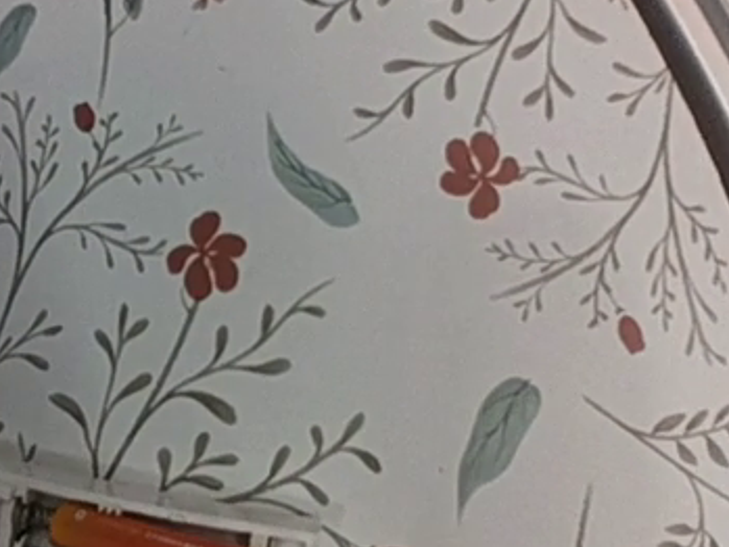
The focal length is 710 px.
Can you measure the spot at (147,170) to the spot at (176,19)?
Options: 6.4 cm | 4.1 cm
4.1 cm
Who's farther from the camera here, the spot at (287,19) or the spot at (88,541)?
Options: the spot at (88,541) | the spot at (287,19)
the spot at (287,19)
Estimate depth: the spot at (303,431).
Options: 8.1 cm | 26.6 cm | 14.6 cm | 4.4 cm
14.6 cm
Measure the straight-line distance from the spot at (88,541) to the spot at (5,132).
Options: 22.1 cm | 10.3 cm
10.3 cm
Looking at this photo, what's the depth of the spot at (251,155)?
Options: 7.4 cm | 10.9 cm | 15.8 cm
15.8 cm
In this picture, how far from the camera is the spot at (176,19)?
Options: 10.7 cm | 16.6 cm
16.6 cm
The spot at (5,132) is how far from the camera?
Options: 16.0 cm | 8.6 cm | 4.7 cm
16.0 cm
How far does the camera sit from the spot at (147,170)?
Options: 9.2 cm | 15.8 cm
15.8 cm
